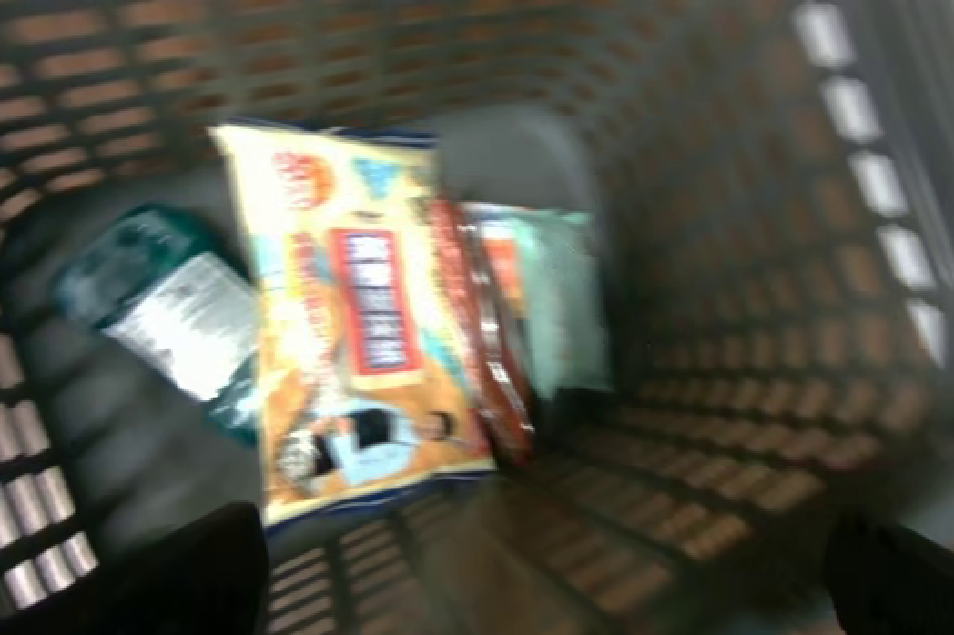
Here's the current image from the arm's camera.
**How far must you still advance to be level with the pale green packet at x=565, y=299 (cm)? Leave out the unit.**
29.0

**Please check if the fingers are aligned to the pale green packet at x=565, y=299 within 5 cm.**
No

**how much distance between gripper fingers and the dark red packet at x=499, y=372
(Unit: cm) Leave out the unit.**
26.6

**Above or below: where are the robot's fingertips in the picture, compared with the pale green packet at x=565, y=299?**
Below

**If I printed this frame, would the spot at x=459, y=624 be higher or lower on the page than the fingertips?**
Lower

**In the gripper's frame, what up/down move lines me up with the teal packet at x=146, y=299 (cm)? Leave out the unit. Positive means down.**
5.1

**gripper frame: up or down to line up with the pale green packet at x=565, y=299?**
down

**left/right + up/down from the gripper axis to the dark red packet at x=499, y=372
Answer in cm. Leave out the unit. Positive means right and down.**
[-2.5, 11.0]

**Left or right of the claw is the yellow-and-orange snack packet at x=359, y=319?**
left

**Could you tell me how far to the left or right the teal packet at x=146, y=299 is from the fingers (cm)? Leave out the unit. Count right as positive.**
-21.0

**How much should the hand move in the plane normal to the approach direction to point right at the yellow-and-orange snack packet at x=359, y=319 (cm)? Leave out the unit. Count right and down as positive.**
[-9.9, 6.5]

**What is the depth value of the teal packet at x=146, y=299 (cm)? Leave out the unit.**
31.2

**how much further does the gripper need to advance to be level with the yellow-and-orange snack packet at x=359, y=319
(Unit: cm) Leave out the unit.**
22.1

